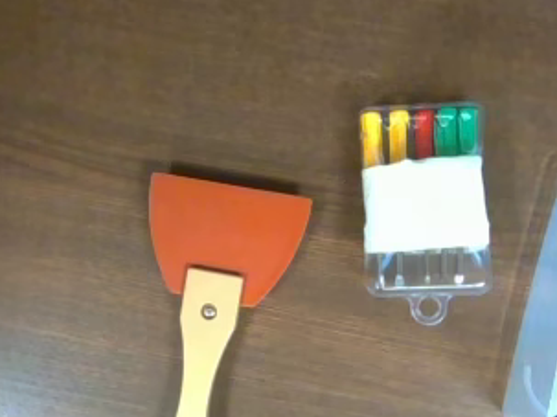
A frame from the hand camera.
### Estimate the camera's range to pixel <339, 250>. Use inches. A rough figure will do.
14 inches from the camera.

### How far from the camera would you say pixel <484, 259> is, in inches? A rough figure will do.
About 13 inches.

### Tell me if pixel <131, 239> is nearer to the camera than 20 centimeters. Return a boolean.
false

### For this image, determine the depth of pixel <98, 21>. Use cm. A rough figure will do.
About 38 centimeters from the camera.

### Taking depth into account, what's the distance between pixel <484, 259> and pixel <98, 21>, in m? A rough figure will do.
Just about 0.28 meters.

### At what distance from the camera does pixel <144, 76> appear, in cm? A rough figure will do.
Roughly 38 centimeters from the viewpoint.

